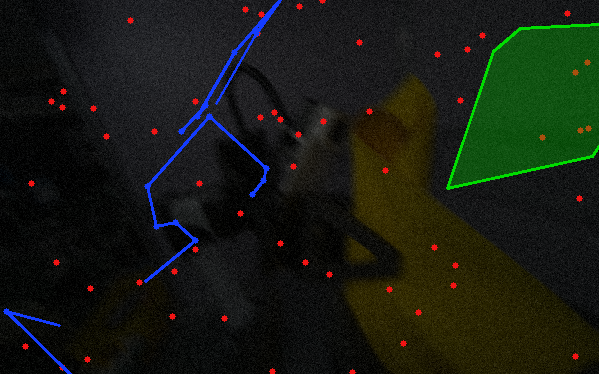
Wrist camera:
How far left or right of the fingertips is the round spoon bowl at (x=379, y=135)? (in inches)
2.1 in to the right.
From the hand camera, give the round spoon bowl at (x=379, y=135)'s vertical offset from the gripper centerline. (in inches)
1.9 in up.
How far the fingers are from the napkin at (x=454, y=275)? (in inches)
2.9 in.
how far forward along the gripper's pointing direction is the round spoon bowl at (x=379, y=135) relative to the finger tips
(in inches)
3.0 in.
